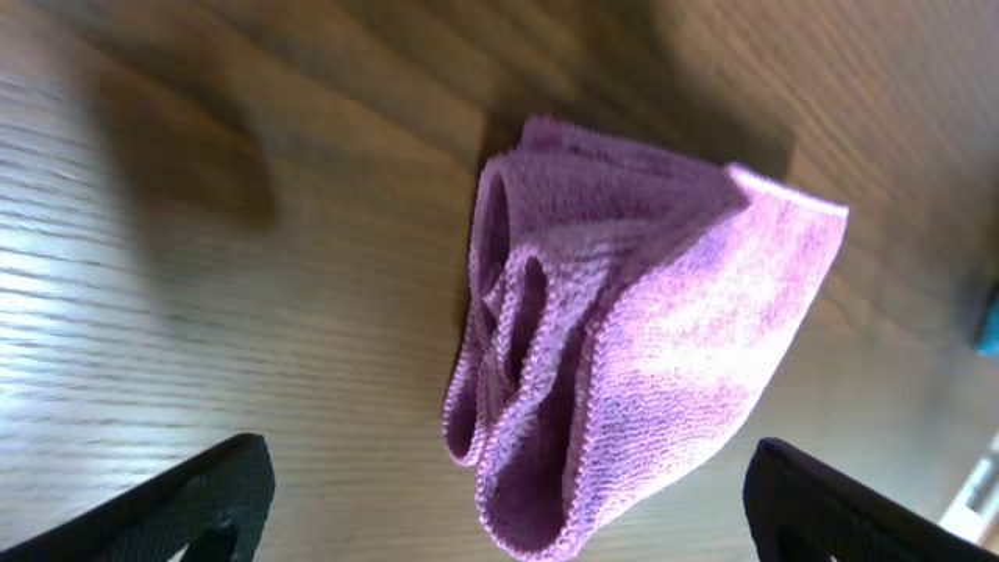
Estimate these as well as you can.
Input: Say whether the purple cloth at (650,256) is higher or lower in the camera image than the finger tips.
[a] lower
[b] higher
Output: b
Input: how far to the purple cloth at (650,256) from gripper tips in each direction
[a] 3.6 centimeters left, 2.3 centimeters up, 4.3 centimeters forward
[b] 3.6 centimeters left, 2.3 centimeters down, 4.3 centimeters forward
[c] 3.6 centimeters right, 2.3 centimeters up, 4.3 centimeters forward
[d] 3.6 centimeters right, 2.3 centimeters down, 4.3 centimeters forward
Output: c
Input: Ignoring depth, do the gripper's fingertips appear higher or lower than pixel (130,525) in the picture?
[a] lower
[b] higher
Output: b
